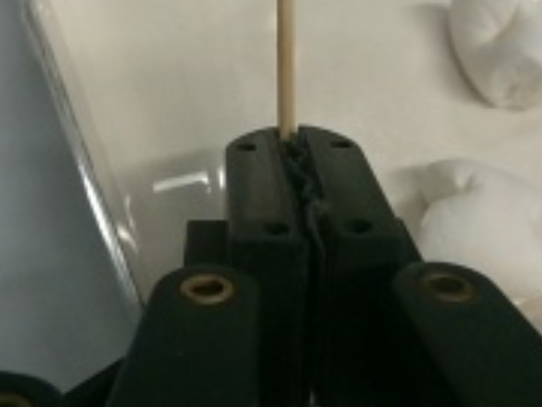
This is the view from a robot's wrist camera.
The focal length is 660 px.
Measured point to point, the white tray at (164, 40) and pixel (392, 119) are 2.0in apart.
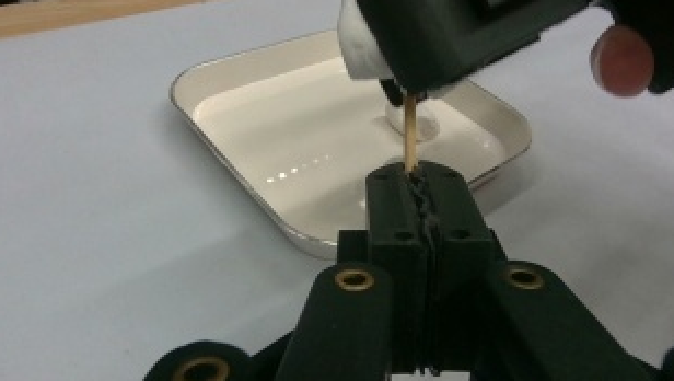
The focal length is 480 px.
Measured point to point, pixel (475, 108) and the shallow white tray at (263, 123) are 4.8in apart.
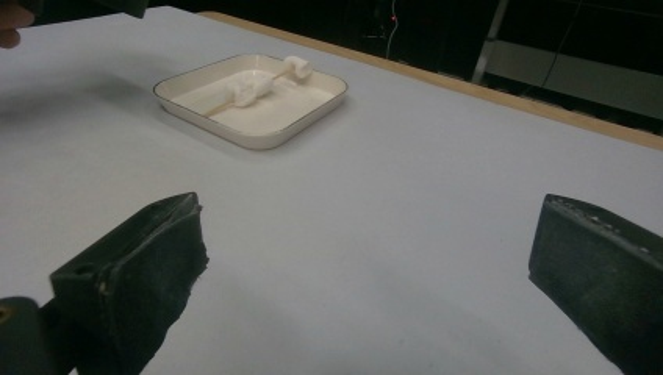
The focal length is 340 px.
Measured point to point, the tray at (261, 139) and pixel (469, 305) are 7.3in apart.
